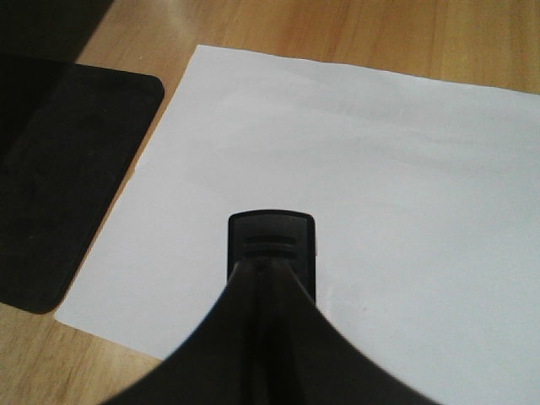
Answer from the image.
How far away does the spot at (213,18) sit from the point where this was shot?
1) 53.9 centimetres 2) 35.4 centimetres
2
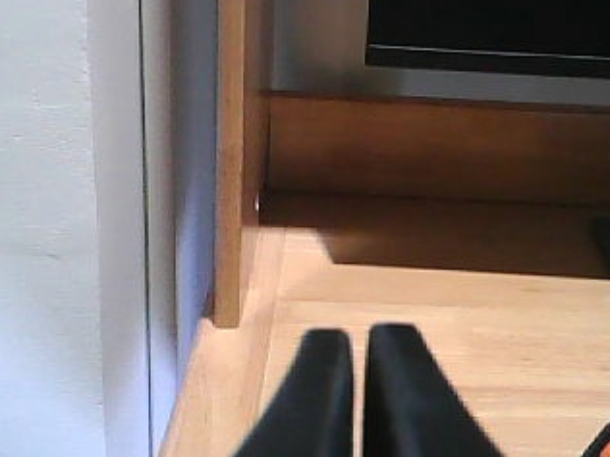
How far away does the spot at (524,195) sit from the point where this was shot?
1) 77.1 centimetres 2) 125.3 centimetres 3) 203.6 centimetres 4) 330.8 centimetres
1
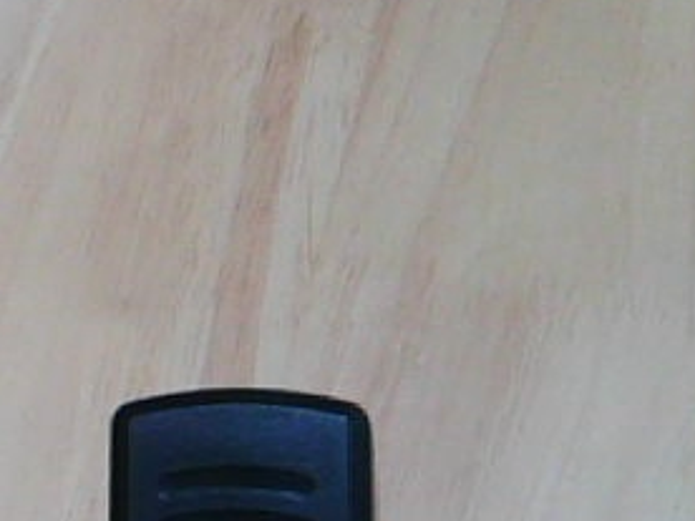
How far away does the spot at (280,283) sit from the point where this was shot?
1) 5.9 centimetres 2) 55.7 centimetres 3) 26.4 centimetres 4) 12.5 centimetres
3
